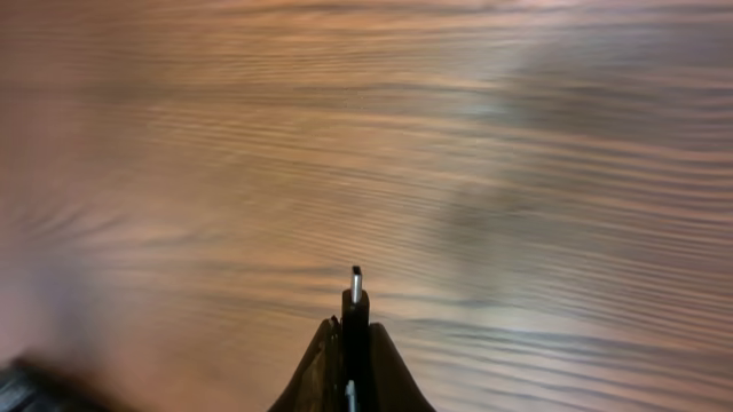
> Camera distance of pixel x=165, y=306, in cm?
Looks like 27.6 cm.
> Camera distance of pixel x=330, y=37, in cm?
Looks like 16.2 cm.
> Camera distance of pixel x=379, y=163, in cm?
Looks like 16.8 cm.
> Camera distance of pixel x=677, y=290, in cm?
Looks like 13.2 cm.
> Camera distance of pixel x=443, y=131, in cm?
Looks like 15.2 cm.
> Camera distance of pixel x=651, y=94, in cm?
Looks like 12.0 cm.
